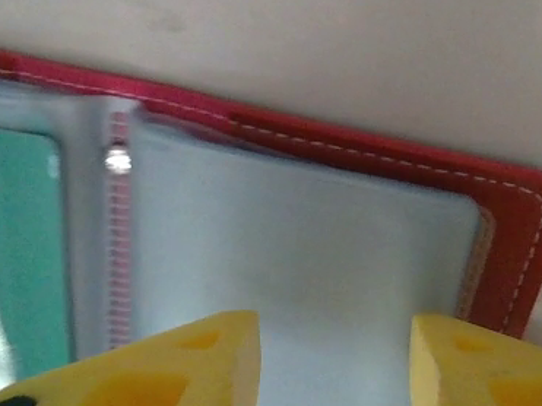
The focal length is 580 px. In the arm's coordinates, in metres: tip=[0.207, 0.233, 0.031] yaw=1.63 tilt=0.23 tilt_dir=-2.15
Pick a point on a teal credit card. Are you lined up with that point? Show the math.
Teal credit card: pixel (13, 167)
Going straight down, the gripper lands at: (347, 295)
Offset right in the image ≈ -0.064 m
Offset up in the image ≈ 0.022 m
Image right, in the arm's axes = (cos(yaw), sin(yaw)) = (cos(1.63), sin(1.63)) = (-0.059, 0.998)
Image up, in the arm's axes = (-sin(yaw), cos(yaw)) = (-0.998, -0.059)
Move = offset right × image right + offset up × image up = -0.064 × (-0.059, 0.998) + 0.022 × (-0.998, -0.059) = (-0.018, -0.065) m
New position = tip + move = (0.207, 0.233) + (-0.018, -0.065) = (0.189, 0.168) m
Distance to move = √((-0.018)² + (-0.065)²) = 0.067 m
Lined up (within 0.02 m)? 0.067 ≥ 0.02, so no
